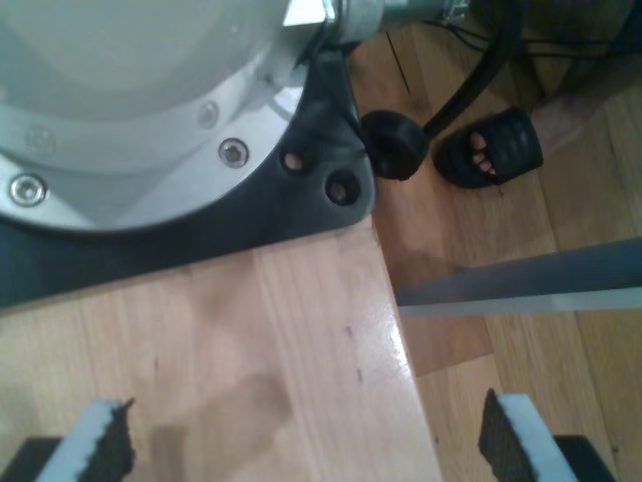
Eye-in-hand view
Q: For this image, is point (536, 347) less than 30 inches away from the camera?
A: No
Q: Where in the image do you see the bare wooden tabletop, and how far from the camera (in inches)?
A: (251, 341), 7.2 inches
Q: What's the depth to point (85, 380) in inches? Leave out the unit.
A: 6.6
